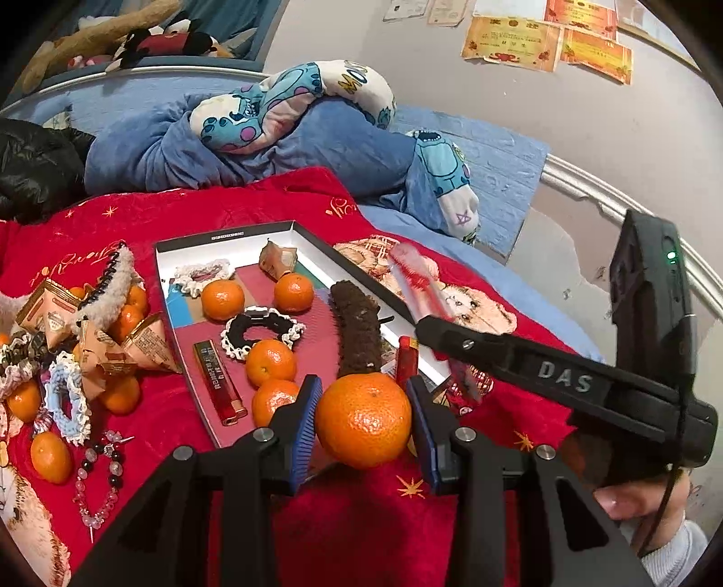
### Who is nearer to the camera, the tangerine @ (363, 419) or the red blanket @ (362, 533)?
the tangerine

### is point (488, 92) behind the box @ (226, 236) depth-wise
yes

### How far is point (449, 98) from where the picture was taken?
76.3 cm

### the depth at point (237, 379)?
19.7 cm

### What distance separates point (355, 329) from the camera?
23.3 cm

